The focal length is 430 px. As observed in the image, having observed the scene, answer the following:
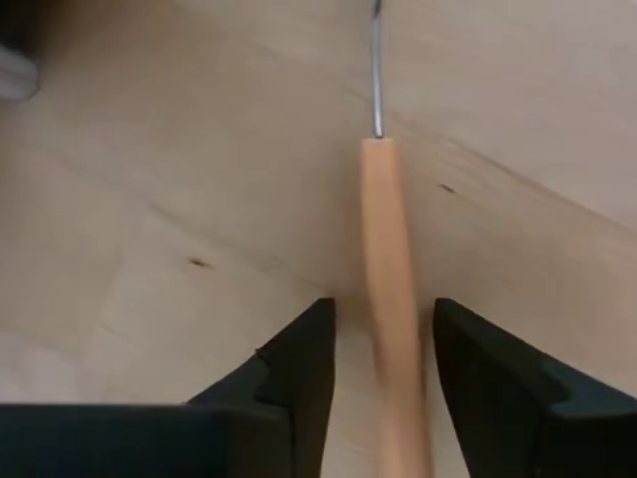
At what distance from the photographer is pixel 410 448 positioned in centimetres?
9.7

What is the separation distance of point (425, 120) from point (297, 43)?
0.113 feet

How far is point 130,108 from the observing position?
0.10 metres

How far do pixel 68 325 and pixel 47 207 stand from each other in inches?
1.19

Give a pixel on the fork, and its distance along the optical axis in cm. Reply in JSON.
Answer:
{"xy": [388, 278], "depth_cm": 9.4}

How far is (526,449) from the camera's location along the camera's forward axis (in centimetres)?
5.9

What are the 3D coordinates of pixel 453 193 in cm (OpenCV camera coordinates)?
(3.3, -1.1, 10.4)

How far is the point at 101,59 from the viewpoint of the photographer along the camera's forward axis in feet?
0.33

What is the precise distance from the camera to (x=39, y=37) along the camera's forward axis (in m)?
0.10

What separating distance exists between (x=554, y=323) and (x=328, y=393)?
61 millimetres

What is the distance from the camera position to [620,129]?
100 mm

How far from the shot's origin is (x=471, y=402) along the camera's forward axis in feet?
0.25

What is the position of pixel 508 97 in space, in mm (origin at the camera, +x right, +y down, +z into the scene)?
(45, -34, 100)

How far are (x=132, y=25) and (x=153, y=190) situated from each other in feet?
0.12

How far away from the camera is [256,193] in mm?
105
